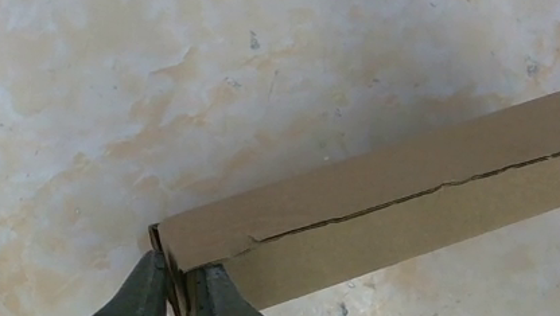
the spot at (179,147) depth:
29 centimetres
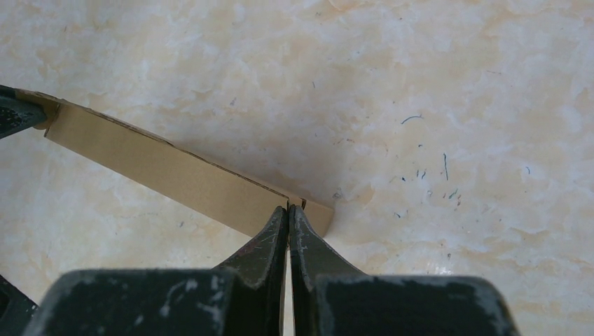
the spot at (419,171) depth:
28 centimetres
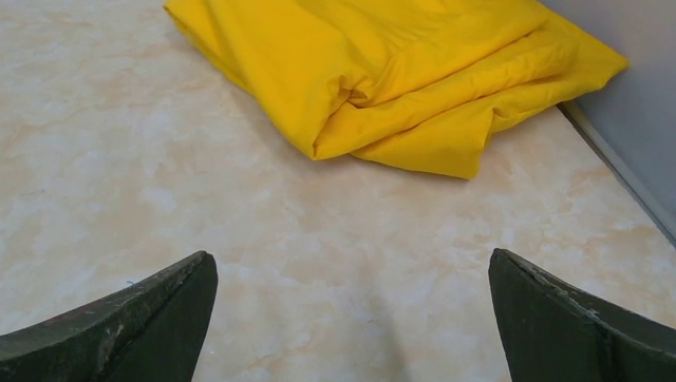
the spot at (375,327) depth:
23 centimetres
